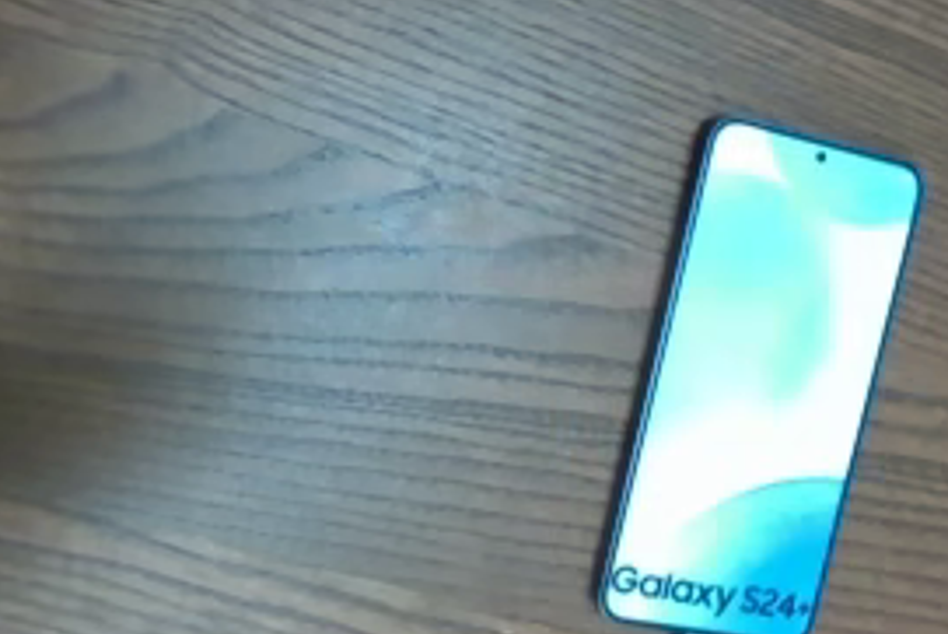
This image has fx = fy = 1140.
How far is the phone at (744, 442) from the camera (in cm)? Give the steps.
True span ≈ 15.5 cm
Opposite edges: (699, 631), (818, 141)
Apparent span = √((818 - 699)² + (631 - 141)²) = 504 px
Distance = focal length · true span / apparent span = 1140 · 15.5 / 504 = 35.1 cm
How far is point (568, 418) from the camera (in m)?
0.349
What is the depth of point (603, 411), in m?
0.350
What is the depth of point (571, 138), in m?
0.338
